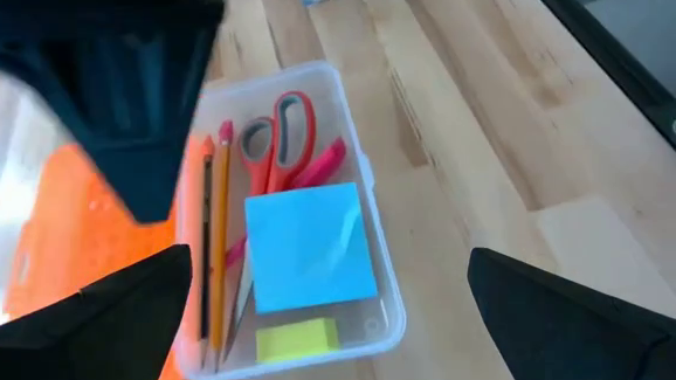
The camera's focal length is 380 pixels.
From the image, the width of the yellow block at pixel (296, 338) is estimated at 2 cm.
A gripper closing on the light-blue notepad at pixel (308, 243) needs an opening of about 8 cm.
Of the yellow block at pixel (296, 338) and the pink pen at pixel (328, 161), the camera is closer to the yellow block.
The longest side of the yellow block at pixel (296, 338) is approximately 5 cm.
